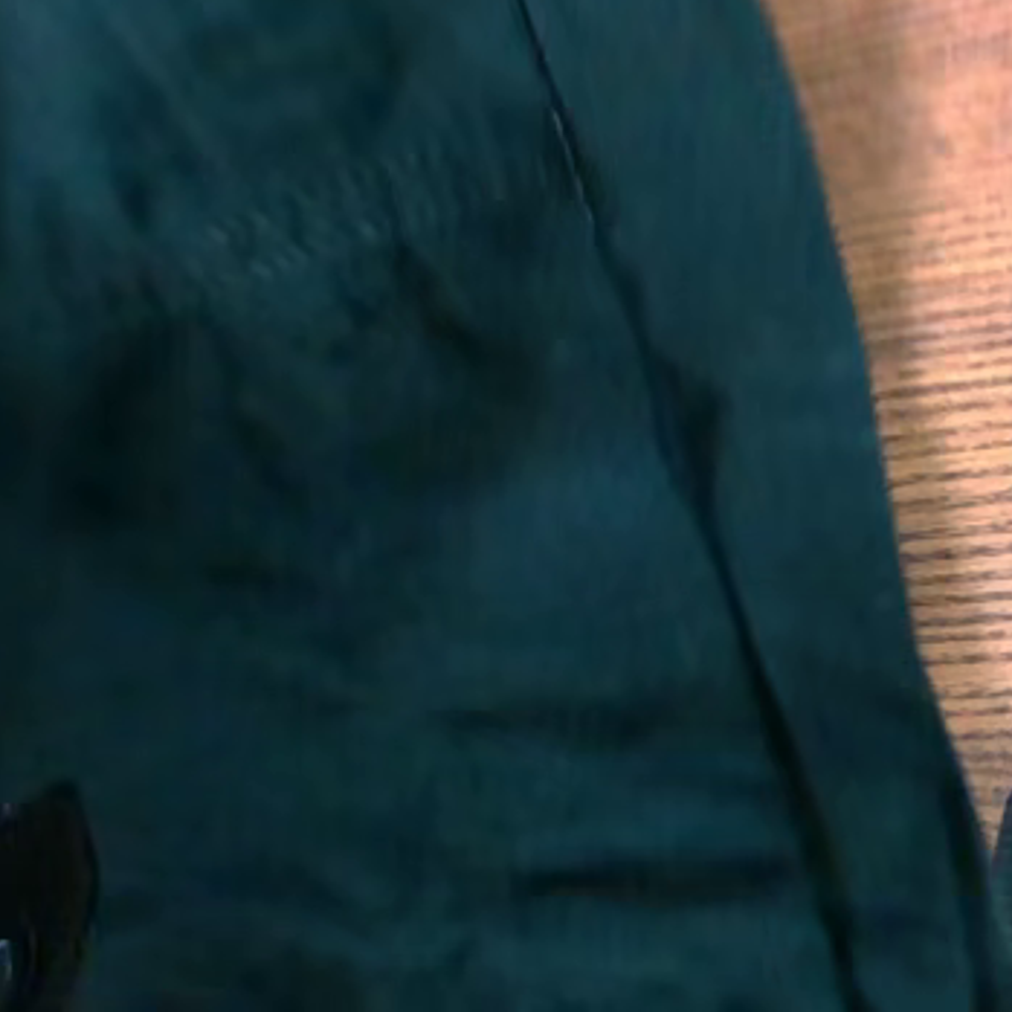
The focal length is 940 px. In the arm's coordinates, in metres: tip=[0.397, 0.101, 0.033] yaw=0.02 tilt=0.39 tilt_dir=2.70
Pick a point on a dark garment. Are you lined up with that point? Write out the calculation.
Dark garment: at (262, 436)
Going straight down, the gripper lands at: (658, 679)
Error right in the image ≈ -0.064 m
Error up in the image ≈ 0.028 m
Image right, in the arm's axes = (cos(yaw), sin(yaw)) = (cos(0.02), sin(0.02)) = (1.000, 0.020)
Image up, in the arm's axes = (-sin(yaw), cos(yaw)) = (-0.020, 1.000)
Move = error right * image right + error up * image up = -0.064 * (1.000, 0.020) + 0.028 * (-0.020, 1.000) = (-0.065, 0.027) m
New position = tip + move = (0.397, 0.101) + (-0.065, 0.027) = (0.332, 0.128) m
Length of the move = sqrt((-0.065)^2 + 0.027^2) = 0.070 m
Lined up (within 0.02 m)? 0.070 >= 0.02, so no
